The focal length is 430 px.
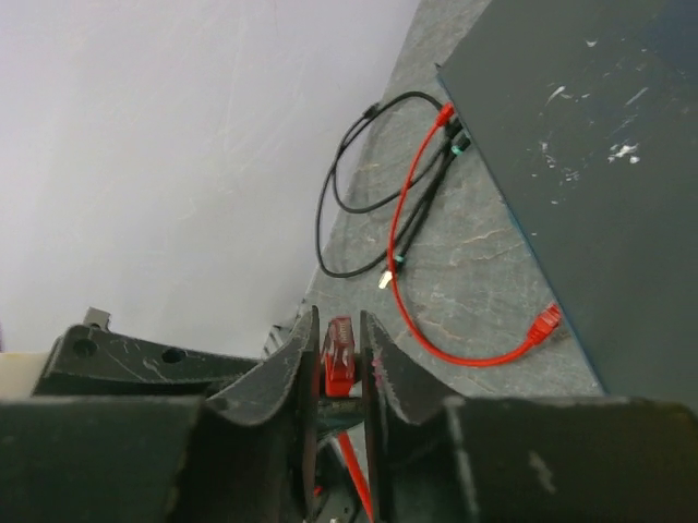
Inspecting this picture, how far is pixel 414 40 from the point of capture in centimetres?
62.1

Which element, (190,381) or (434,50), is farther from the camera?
(434,50)

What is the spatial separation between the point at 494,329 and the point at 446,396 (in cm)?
29.2

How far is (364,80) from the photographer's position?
2.351ft

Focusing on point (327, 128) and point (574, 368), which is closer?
point (574, 368)

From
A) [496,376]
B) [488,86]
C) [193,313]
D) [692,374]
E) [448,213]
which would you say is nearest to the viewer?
[692,374]

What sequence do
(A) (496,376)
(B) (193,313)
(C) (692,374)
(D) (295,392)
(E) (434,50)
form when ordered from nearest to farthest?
1. (D) (295,392)
2. (C) (692,374)
3. (A) (496,376)
4. (E) (434,50)
5. (B) (193,313)

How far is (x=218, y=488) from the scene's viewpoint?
51 millimetres

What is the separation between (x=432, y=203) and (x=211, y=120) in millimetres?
383

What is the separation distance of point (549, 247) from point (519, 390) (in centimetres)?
11.2

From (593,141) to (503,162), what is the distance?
0.07 metres

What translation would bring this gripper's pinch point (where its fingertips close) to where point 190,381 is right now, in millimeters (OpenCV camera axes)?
(-60, 26, 18)

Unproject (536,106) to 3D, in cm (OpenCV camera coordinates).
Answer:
(14.3, -11.9, 32.1)

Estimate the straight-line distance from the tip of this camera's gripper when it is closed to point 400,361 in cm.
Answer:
5.1

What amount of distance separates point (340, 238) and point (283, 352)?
54.9 cm

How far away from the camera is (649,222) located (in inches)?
8.95

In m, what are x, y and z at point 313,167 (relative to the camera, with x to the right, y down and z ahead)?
(-0.057, -0.163, 0.728)

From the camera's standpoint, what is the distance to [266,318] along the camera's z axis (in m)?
0.78

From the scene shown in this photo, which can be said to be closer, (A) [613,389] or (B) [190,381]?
(B) [190,381]

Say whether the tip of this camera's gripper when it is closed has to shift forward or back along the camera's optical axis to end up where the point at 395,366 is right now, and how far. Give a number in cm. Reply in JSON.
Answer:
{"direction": "back", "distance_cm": 5.2}

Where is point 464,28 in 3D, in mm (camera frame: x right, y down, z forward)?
(142, -285, 515)

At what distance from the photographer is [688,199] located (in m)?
0.21

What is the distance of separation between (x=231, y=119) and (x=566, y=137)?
51.5 cm

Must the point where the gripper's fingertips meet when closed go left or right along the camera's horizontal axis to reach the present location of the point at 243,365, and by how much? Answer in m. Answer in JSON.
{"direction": "left", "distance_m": 0.040}

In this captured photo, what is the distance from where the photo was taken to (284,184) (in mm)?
720

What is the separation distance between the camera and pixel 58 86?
568mm

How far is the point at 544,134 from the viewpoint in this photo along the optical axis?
0.31m
